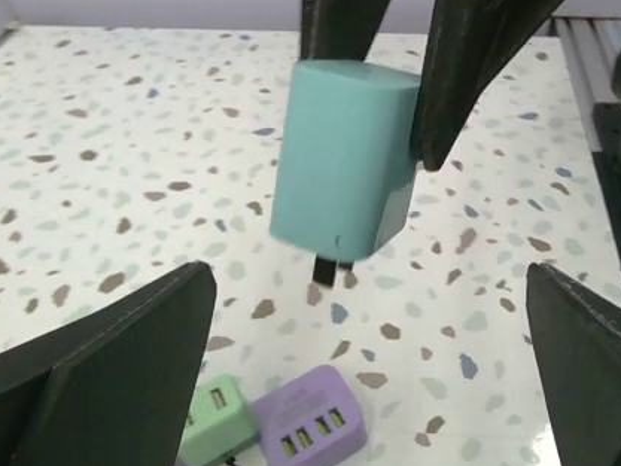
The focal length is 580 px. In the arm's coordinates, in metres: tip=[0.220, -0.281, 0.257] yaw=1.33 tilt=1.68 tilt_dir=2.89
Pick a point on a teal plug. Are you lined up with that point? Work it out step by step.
Teal plug: pixel (346, 164)
Spot straight below the gripper: (367, 276)
Gap right in the image: about -0.003 m
Gap up in the image: about 0.004 m
Image right, in the arm's axes = (cos(yaw), sin(yaw)) = (cos(1.33), sin(1.33)) = (0.238, 0.971)
Image up, in the arm's axes = (-sin(yaw), cos(yaw)) = (-0.971, 0.238)
Move = gap right * image right + gap up * image up = -0.003 * (0.238, 0.971) + 0.004 * (-0.971, 0.238) = (-0.005, -0.002) m
New position = tip + move = (0.220, -0.281) + (-0.005, -0.002) = (0.215, -0.283) m
Distance to move = sqrt((-0.005)^2 + (-0.002)^2) = 0.005 m
Lined up (within 0.02 m)? 0.005 < 0.02, so yes
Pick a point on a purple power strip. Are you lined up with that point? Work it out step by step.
Purple power strip: pixel (292, 410)
Spot straight below the gripper: (367, 276)
Gap right in the image: about -0.064 m
Gap up in the image: about 0.072 m (as if seen from straight overhead; perspective puts the point's pixel below the landing spot)
Image right, in the arm's axes = (cos(yaw), sin(yaw)) = (cos(1.33), sin(1.33)) = (0.238, 0.971)
Image up, in the arm's axes = (-sin(yaw), cos(yaw)) = (-0.971, 0.238)
Move = gap right * image right + gap up * image up = -0.064 * (0.238, 0.971) + 0.072 * (-0.971, 0.238) = (-0.085, -0.045) m
New position = tip + move = (0.220, -0.281) + (-0.085, -0.045) = (0.135, -0.326) m
Distance to move = sqrt((-0.085)^2 + (-0.045)^2) = 0.096 m
Lined up (within 0.02 m)? 0.096 >= 0.02, so no
